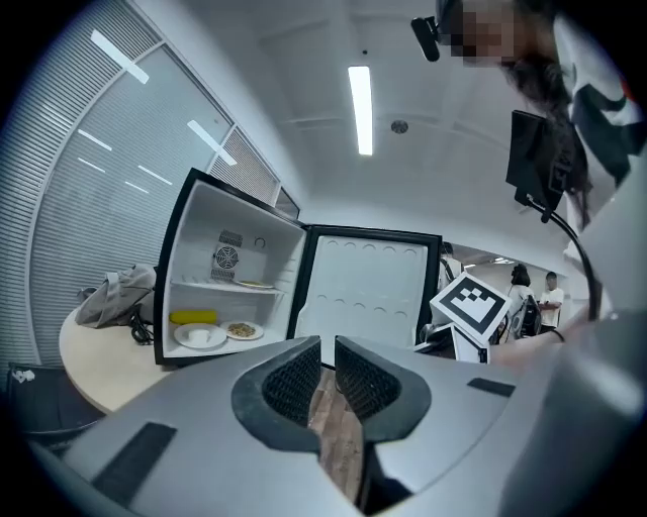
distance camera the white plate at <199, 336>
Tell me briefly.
0.322 m, roughly.
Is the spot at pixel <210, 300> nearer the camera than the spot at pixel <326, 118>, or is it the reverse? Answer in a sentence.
It looks like the spot at pixel <210, 300> is nearer.
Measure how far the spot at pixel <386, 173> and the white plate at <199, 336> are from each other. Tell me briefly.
Estimated: 3.556 m.
